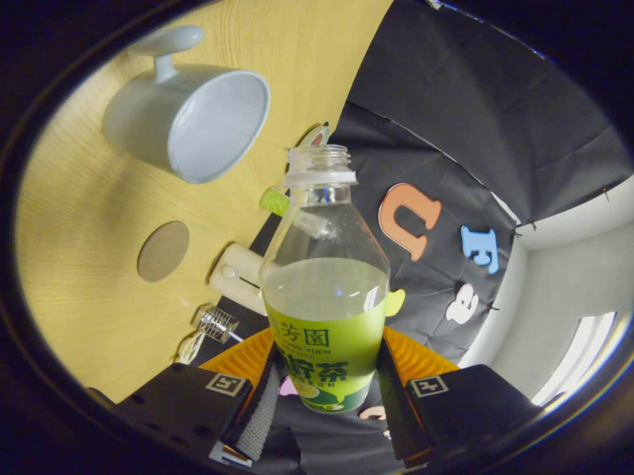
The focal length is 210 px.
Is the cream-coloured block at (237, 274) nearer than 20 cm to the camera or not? Nope
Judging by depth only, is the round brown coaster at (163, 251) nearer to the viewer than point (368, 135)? Yep
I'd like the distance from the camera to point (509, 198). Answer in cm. 84.2
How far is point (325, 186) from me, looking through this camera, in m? 0.092
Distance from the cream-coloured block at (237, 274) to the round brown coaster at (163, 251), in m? 0.205
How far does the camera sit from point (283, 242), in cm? 9.5
